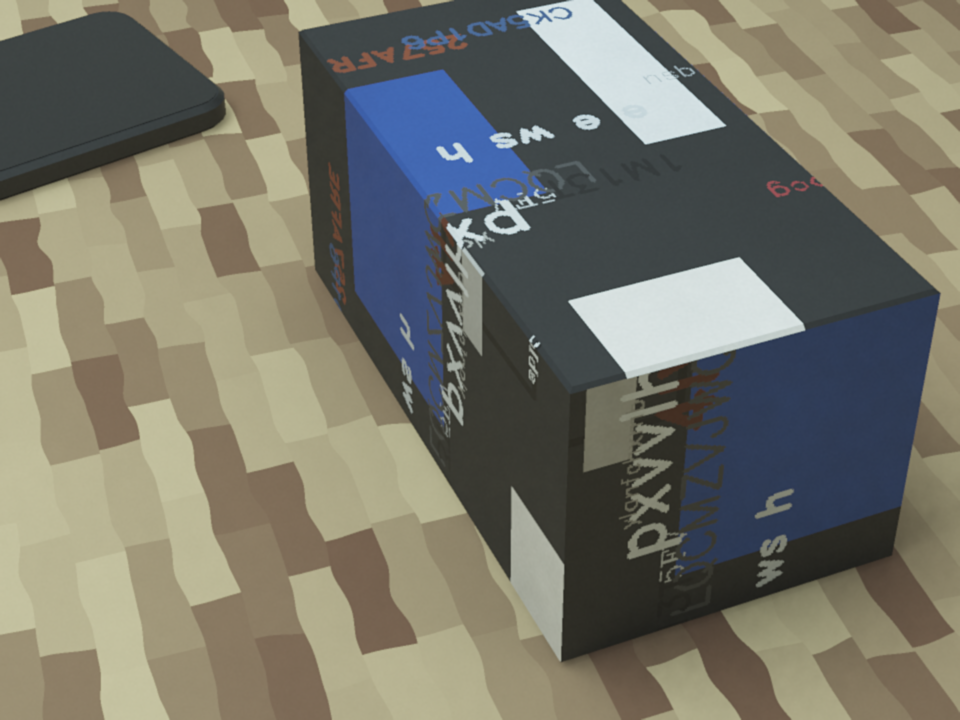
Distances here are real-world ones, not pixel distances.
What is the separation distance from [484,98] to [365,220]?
0.037m

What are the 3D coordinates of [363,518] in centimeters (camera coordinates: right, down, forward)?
(-2.4, 3.2, 36.9)

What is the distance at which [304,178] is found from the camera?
47.3 cm

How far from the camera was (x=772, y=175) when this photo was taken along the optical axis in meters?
0.350

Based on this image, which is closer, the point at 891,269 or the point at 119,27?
the point at 891,269

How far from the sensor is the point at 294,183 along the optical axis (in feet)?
1.545

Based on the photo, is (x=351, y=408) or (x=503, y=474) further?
(x=351, y=408)

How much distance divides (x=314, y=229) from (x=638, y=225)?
0.116 m

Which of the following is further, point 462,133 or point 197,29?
point 197,29

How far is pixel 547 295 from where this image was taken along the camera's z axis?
318 mm

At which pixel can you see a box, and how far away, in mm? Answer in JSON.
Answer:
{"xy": [611, 310], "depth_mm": 314}

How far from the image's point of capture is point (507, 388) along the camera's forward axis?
32.6cm

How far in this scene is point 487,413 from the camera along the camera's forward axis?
340 millimetres

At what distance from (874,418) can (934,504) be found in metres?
0.049

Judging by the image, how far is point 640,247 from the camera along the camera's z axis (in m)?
0.330

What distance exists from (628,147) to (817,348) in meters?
0.066

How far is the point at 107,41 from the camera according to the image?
20.33 inches

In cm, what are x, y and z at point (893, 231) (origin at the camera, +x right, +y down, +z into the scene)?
(10.3, -3.2, 45.2)
